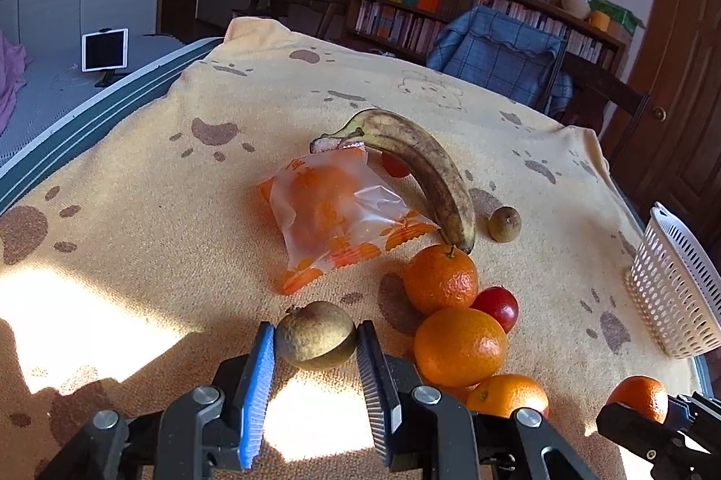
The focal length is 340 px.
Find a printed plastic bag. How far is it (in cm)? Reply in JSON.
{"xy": [335, 212], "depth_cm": 15.9}
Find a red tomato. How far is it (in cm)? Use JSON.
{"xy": [495, 299], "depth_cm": 15.9}
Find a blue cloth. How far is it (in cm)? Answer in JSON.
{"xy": [486, 48], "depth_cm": 112.6}
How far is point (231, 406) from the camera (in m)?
0.08
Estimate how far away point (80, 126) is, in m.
0.26
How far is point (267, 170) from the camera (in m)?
0.24
